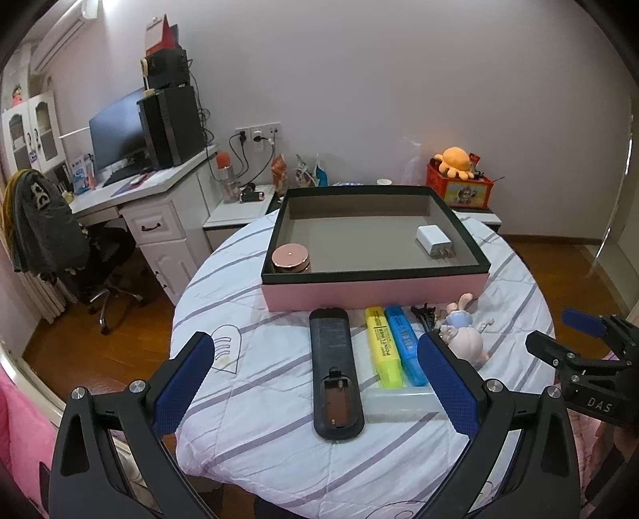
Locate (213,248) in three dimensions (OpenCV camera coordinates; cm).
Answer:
(-48.3, -6.8, 112.3)

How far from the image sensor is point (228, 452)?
16.3 centimetres

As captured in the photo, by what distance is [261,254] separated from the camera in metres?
0.384

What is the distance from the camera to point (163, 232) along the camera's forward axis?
87.5cm

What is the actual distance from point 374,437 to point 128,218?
111.7 cm

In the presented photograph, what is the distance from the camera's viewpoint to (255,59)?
86.3 centimetres

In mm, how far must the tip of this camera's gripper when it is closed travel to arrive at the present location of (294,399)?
123

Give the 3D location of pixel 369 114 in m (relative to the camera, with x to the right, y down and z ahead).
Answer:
(0.274, -0.727, 1.029)

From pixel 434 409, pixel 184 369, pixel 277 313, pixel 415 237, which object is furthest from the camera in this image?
pixel 415 237

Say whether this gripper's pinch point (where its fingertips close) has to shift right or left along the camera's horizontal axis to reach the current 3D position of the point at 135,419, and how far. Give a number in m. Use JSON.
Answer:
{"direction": "left", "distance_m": 0.051}

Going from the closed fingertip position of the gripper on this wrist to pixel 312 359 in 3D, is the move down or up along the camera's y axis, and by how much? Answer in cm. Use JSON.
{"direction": "down", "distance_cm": 6.3}

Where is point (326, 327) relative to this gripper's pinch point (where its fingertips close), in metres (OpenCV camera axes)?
(0.014, 0.035, 0.129)

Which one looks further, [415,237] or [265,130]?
[265,130]

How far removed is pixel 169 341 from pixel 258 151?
42.74 inches

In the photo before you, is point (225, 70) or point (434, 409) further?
point (225, 70)

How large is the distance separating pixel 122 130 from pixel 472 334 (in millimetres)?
1611

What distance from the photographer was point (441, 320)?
260mm

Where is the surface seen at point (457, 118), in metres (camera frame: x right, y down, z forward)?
(0.764, -0.763, 0.970)

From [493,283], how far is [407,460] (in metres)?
0.268

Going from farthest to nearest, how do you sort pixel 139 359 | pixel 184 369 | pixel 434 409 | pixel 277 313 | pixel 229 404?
pixel 139 359 > pixel 277 313 > pixel 229 404 > pixel 434 409 > pixel 184 369

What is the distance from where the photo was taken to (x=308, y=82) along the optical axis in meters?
0.946

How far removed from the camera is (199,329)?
10.78 inches

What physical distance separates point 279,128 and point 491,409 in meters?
1.293

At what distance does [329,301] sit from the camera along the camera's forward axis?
28.2 cm

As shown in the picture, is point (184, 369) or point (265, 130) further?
point (265, 130)

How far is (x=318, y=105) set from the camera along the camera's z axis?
1019 millimetres

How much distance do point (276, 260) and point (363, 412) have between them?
189mm
